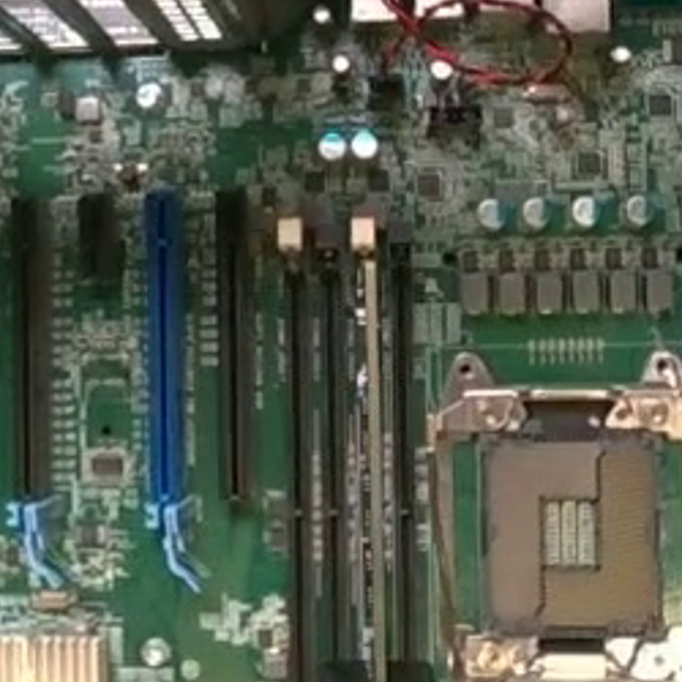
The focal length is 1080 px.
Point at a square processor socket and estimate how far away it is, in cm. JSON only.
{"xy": [571, 506], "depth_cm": 30.8}
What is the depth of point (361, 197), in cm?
31.8
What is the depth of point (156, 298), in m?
0.313
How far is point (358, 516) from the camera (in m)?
0.313
